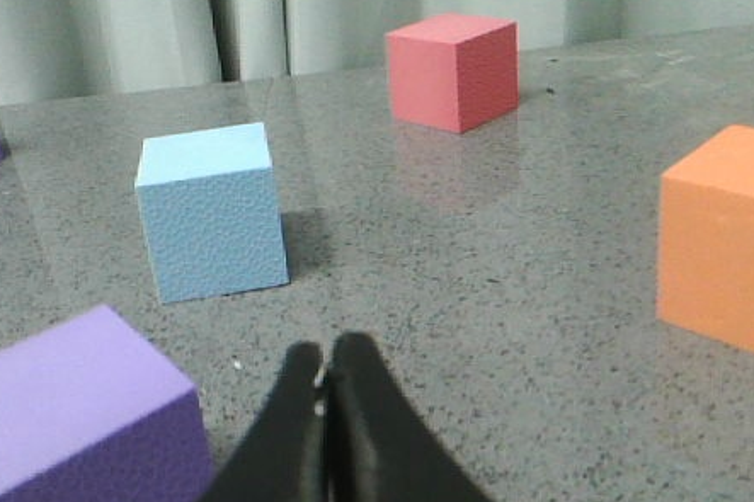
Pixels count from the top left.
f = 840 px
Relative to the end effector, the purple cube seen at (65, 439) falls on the left.
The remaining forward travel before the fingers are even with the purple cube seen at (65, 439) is 3 in.
